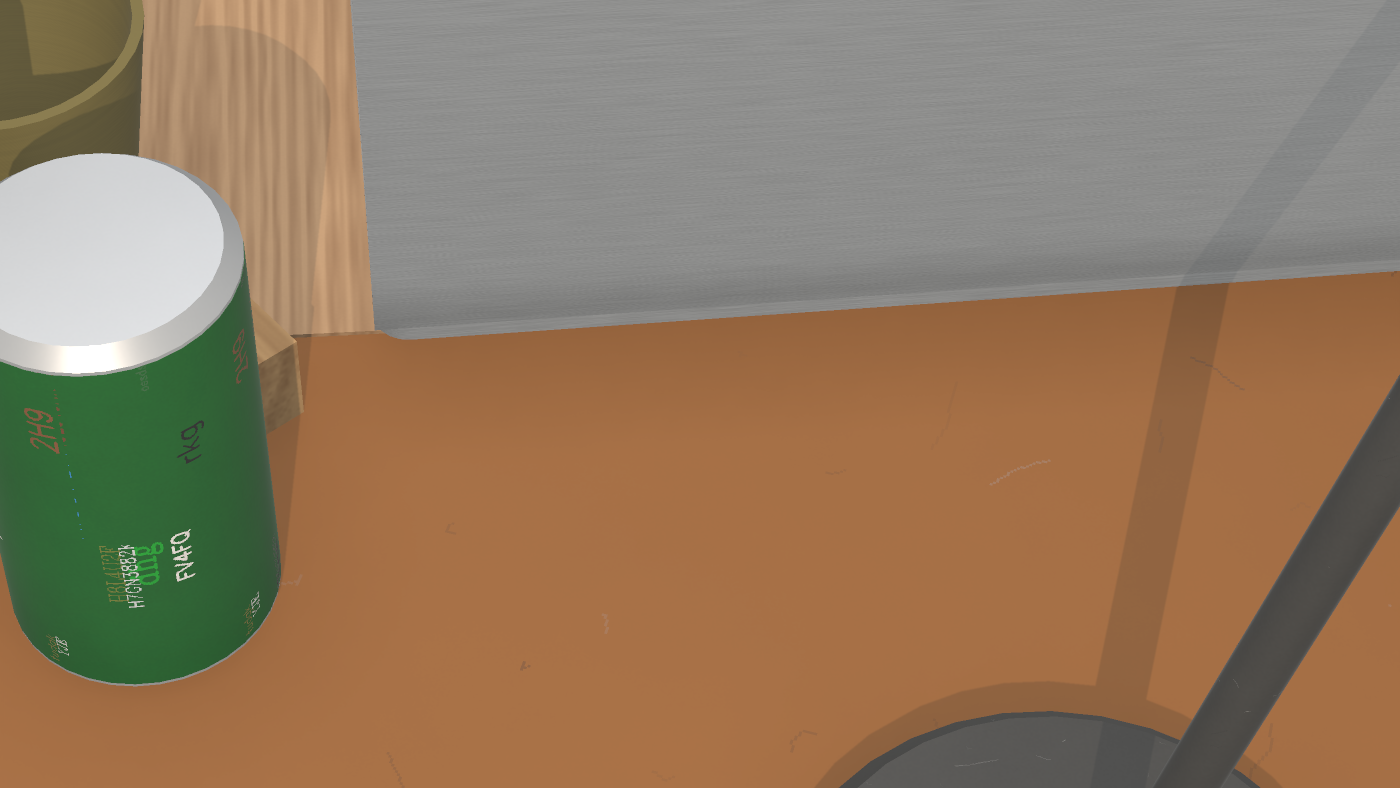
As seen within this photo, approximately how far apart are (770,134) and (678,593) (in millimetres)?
126

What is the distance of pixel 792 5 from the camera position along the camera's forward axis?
609mm

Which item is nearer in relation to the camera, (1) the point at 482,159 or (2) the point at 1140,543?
(1) the point at 482,159

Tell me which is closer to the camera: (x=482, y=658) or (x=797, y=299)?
(x=482, y=658)

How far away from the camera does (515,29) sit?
0.607 m

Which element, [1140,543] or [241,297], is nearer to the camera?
[241,297]

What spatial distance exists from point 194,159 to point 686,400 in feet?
0.533

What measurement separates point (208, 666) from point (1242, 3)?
289 mm

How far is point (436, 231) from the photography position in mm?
712

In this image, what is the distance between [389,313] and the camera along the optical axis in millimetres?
765

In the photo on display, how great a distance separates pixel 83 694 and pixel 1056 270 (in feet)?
0.910

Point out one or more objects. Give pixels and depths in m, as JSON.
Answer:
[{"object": "can", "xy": [130, 422], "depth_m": 0.634}]

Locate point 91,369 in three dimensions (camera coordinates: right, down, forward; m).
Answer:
(-0.128, -0.005, 0.619)

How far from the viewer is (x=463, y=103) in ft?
2.101

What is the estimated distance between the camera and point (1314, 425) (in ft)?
2.554

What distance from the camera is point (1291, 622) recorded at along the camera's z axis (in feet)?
1.801

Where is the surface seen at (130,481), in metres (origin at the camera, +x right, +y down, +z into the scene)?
(-0.126, 0.019, 0.648)

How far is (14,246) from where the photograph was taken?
0.637 metres
